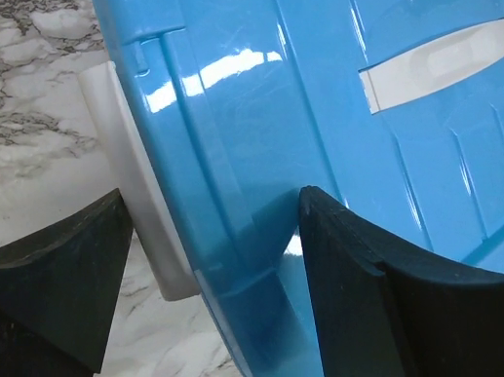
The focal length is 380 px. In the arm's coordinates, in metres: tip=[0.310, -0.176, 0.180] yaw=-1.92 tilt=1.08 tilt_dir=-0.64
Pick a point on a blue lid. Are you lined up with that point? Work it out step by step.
Blue lid: at (311, 56)
Going straight down, the gripper lands at: (219, 195)
Offset right in the picture: about 0.033 m
Offset up in the picture: about 0.056 m
Picture right, in the arm's axes = (cos(yaw), sin(yaw)) = (cos(-1.92), sin(-1.92)) = (-0.342, -0.940)
Picture up, in the arm's axes = (-sin(yaw), cos(yaw)) = (0.940, -0.342)
Move = offset right * picture right + offset up * picture up = 0.033 * (-0.342, -0.940) + 0.056 * (0.940, -0.342) = (0.041, -0.050) m
Goal = tip + move = (0.310, -0.176) + (0.041, -0.050) = (0.351, -0.226) m
Distance to move = sqrt(0.041^2 + (-0.050)^2) = 0.065 m
Lined up (within 0.02 m)? 0.065 >= 0.02, so no
